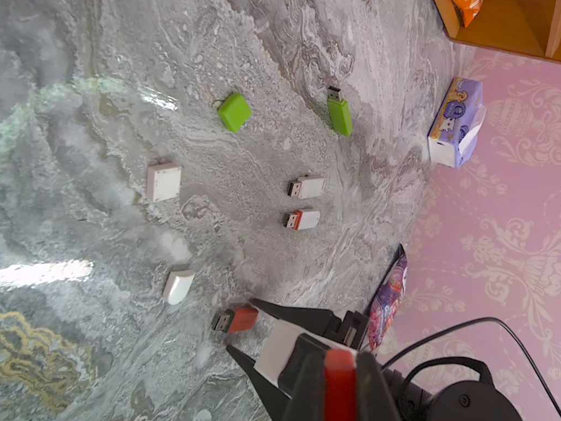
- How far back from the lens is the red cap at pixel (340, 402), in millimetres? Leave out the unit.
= 86
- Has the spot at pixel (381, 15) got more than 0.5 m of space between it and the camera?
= no
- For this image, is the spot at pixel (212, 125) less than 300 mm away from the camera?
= yes
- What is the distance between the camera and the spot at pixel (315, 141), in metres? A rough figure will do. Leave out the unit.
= 0.34
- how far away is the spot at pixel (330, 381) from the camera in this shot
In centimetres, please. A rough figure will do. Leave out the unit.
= 9
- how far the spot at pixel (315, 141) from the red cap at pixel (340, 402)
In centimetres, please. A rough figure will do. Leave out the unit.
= 27
